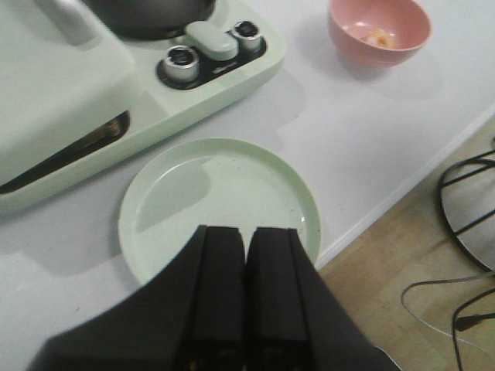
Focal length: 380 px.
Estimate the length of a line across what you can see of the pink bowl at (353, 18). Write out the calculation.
Actual size ≈ 12.8 cm
Opposite edges: (329, 33), (430, 33)
Size in the image = 430 - 329 = 101 px
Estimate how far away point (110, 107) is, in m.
0.303
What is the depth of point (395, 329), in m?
1.128
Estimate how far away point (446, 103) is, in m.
0.504
